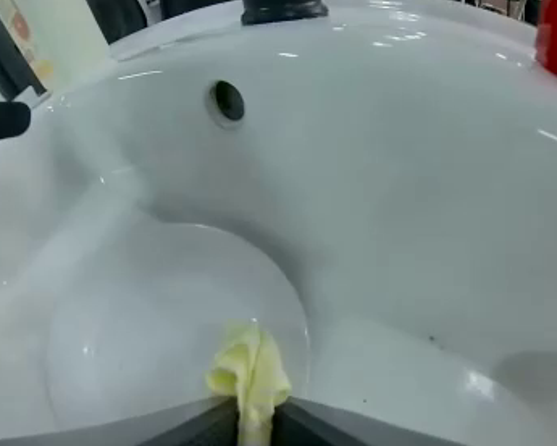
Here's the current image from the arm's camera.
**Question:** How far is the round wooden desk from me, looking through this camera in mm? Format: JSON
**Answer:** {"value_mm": null}

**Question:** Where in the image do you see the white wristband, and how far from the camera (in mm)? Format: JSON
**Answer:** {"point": null, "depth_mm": null}

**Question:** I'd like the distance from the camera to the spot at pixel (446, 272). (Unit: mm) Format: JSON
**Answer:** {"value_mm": 91}

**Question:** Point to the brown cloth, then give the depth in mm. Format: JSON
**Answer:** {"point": null, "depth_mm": null}

